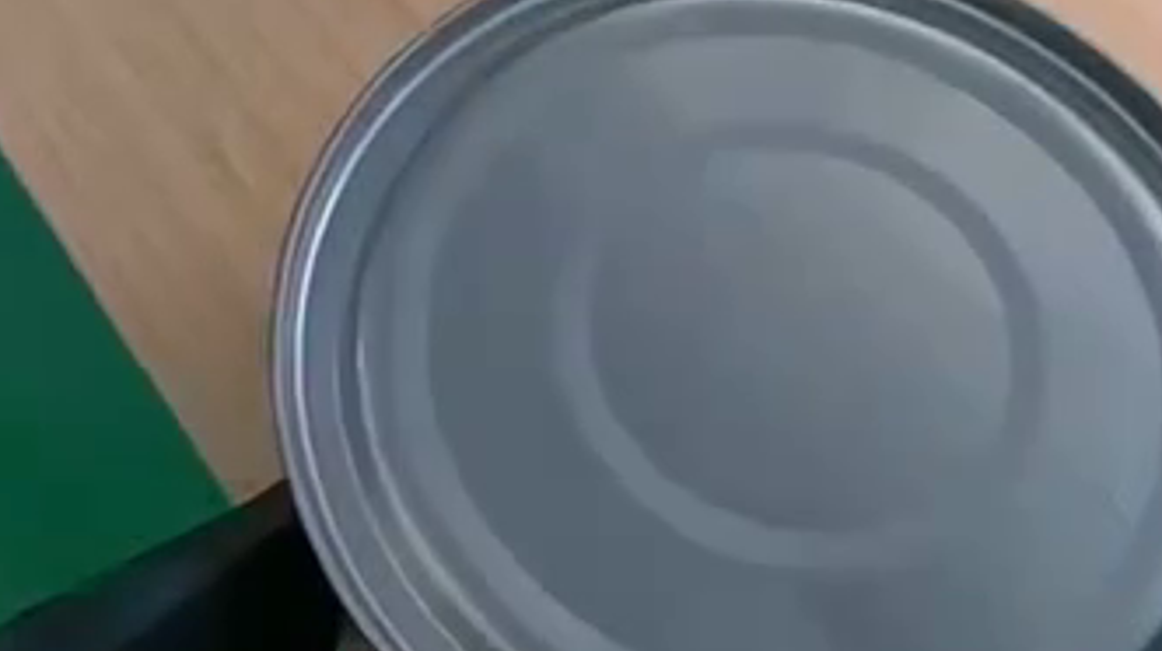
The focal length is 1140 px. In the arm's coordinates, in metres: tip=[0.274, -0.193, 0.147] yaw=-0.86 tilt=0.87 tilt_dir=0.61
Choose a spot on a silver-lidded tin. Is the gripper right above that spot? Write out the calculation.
Silver-lidded tin: at (789, 393)
Where the gripper would land: (787, 524)
Gap right in the image ≈ -0.005 m
Gap up in the image ≈ 0.002 m
Image right, in the arm's axes = (cos(yaw), sin(yaw)) = (cos(-0.86), sin(-0.86)) = (0.652, -0.758)
Image up, in the arm's axes = (-sin(yaw), cos(yaw)) = (0.758, 0.652)
Move = gap right * image right + gap up * image up = -0.005 * (0.652, -0.758) + 0.002 * (0.758, 0.652) = (-0.002, 0.005) m
Goal = tip + move = (0.274, -0.193) + (-0.002, 0.005) = (0.272, -0.188) m
Distance to move = sqrt((-0.002)^2 + 0.005^2) = 0.005 m
Lined up (within 0.02 m)? 0.005 < 0.02, so yes
